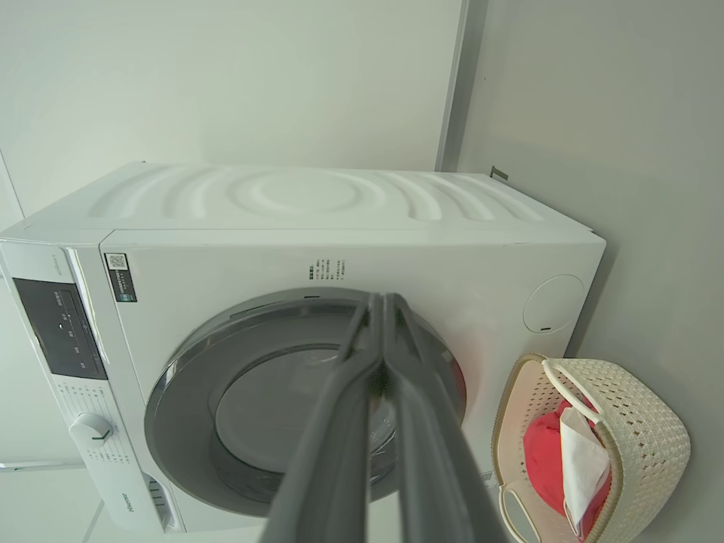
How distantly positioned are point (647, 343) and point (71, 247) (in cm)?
65.7

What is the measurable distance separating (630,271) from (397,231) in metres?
0.311

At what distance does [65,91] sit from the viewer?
758 millimetres

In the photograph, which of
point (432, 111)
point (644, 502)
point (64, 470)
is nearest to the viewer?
point (644, 502)

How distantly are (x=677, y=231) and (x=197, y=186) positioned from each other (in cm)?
61.5

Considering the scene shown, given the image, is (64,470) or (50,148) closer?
(50,148)

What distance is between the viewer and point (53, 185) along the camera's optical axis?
832mm

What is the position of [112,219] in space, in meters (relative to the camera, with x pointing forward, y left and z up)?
(0.423, 0.282, 0.058)

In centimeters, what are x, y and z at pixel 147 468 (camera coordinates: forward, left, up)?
(52.9, 30.5, -28.1)

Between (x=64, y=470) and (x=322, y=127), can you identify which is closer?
(x=322, y=127)

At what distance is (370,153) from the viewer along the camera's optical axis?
0.928 meters

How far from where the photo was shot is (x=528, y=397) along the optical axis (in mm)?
563

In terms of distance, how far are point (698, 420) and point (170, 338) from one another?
1.970 feet

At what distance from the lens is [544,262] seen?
0.469 metres

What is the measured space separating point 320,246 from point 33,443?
1.296 meters

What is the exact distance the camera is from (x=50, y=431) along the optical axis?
1.107 meters

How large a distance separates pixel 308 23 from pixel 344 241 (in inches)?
23.92

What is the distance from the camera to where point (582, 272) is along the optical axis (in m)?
0.483

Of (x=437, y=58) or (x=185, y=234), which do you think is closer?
(x=185, y=234)

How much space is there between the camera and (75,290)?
39.1 cm

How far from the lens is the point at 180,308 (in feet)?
1.386

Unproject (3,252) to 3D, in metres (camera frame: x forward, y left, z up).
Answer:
(0.367, 0.359, 0.019)

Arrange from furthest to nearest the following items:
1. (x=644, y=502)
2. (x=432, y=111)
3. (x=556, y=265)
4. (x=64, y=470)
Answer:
1. (x=64, y=470)
2. (x=432, y=111)
3. (x=556, y=265)
4. (x=644, y=502)
